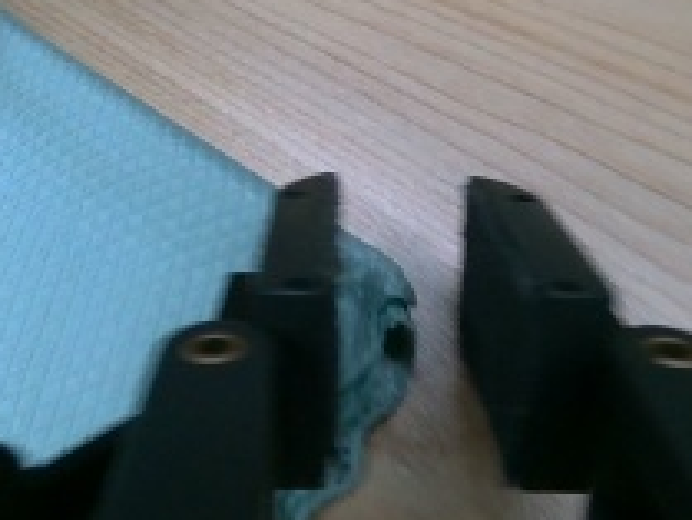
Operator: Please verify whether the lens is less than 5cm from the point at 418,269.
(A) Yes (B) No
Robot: B
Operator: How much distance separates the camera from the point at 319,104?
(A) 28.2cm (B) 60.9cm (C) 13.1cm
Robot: C
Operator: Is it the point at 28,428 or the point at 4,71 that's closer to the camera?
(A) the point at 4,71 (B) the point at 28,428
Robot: B
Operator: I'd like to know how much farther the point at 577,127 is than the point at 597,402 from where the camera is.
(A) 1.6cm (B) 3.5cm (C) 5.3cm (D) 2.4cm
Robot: C
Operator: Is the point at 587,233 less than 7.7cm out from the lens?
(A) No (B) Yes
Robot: A
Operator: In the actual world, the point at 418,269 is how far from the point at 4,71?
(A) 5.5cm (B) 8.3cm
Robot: B
